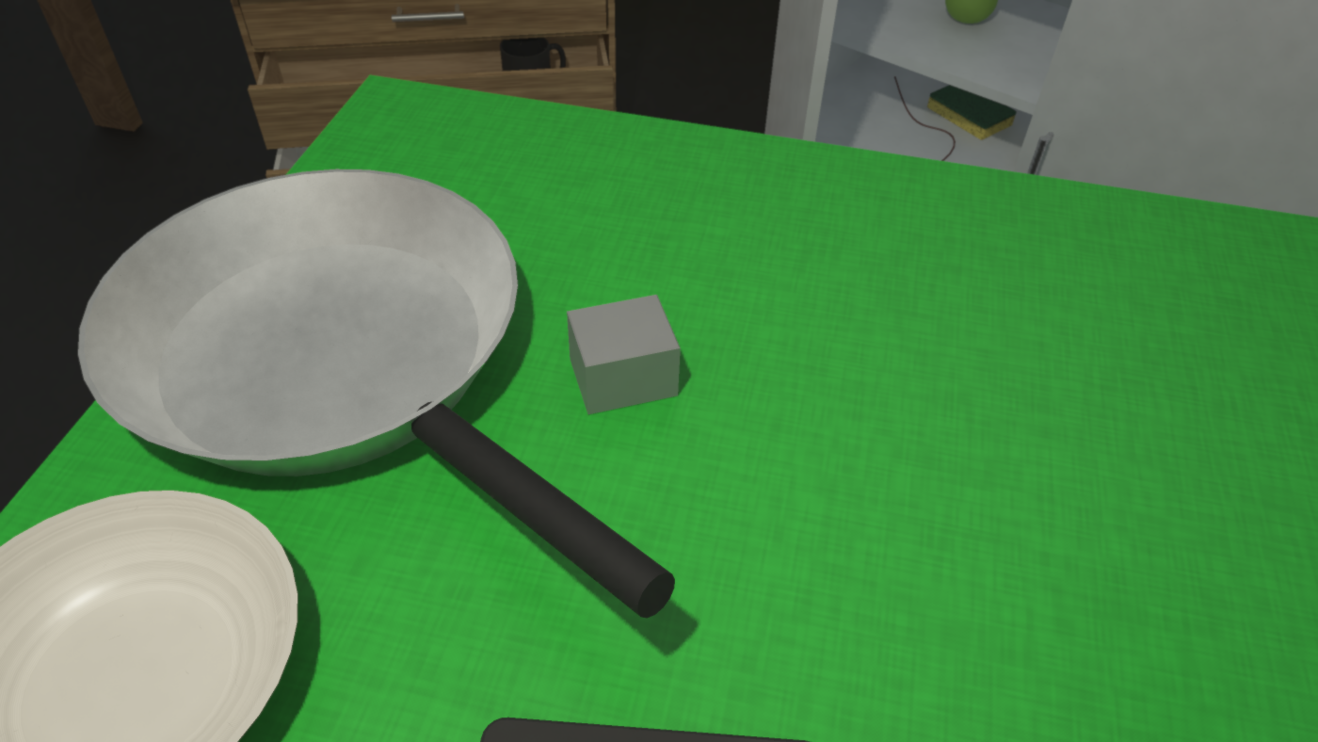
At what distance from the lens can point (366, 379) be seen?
1.867 ft

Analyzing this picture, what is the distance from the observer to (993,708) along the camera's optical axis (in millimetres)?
445

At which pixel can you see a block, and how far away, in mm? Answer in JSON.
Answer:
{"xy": [623, 353], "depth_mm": 535}

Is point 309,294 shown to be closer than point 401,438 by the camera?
No

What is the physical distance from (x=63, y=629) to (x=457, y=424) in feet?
0.668

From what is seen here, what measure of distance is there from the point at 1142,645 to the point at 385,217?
1.657ft

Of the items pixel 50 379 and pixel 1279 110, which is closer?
pixel 1279 110

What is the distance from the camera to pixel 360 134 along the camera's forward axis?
0.745m

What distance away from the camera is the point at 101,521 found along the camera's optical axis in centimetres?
47.0

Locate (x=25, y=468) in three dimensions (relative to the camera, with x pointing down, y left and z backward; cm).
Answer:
(14.6, 95.0, -146.4)

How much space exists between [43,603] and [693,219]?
440 mm

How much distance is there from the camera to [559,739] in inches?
16.65

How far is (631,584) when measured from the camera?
1.322 ft

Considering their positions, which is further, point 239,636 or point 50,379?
point 50,379

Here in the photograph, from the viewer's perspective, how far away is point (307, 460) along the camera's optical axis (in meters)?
0.491

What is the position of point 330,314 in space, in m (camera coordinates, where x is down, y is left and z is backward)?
(-0.035, 0.203, -0.605)

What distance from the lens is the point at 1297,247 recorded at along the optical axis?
0.675 metres

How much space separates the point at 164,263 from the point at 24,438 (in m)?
1.145
